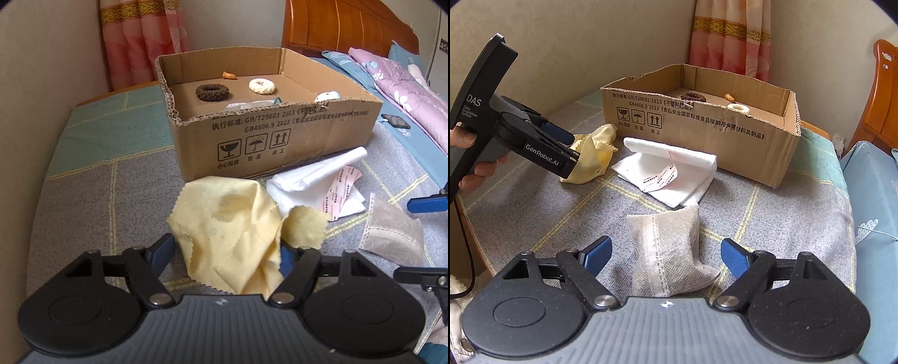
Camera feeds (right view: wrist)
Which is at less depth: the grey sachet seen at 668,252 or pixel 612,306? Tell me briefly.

Pixel 612,306, it seems.

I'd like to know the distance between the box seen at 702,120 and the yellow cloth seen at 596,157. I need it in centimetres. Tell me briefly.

approx 12.0 cm

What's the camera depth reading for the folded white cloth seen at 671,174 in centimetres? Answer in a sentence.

The folded white cloth seen at 671,174 sits about 21.1 cm away.

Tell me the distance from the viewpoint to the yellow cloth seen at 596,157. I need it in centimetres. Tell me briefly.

21.3 cm.

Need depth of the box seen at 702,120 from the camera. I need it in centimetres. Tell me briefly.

21.2 cm.

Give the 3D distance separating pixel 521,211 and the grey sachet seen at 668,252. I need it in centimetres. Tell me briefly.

Roughly 17.6 cm in a straight line.

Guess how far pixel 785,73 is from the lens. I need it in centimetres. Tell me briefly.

88.5 cm, roughly.

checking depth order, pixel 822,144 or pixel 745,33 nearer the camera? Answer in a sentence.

Pixel 822,144 sits closer.

